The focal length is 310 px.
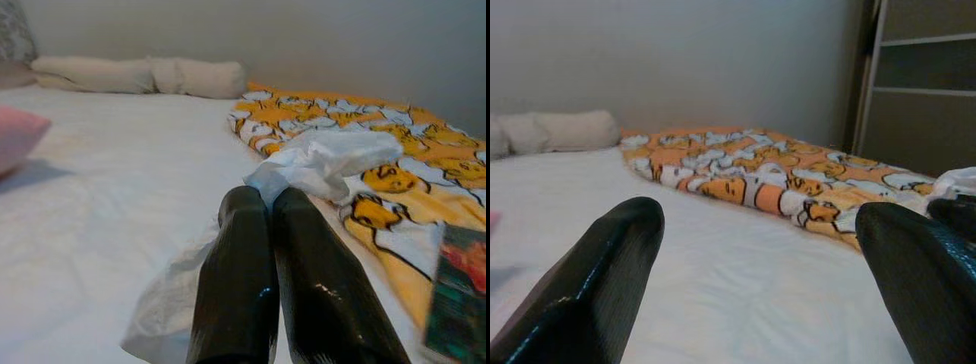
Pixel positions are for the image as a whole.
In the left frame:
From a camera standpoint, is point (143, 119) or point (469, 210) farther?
point (143, 119)

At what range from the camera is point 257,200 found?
85mm

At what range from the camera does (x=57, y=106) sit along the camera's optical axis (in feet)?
3.056

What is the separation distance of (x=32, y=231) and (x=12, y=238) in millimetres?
20

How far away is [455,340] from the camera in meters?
0.255

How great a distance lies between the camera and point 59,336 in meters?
0.262

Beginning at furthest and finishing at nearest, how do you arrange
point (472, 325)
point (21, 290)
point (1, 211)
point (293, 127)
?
1. point (293, 127)
2. point (1, 211)
3. point (21, 290)
4. point (472, 325)

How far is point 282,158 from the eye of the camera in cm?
10.5

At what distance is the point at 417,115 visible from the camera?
955 mm

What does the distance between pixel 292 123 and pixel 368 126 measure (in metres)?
0.204

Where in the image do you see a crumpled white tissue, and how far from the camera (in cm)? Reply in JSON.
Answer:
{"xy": [326, 163], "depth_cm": 10.3}

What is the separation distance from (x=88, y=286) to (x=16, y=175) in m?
0.324

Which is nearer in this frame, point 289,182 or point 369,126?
point 289,182

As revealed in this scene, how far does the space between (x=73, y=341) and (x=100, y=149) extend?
46.4 centimetres

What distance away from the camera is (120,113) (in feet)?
2.921

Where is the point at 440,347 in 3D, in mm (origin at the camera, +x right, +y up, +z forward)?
(159, -136, 251)

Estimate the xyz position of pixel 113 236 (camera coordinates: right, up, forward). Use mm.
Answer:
(-164, -72, 385)

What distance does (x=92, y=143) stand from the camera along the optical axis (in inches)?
26.50
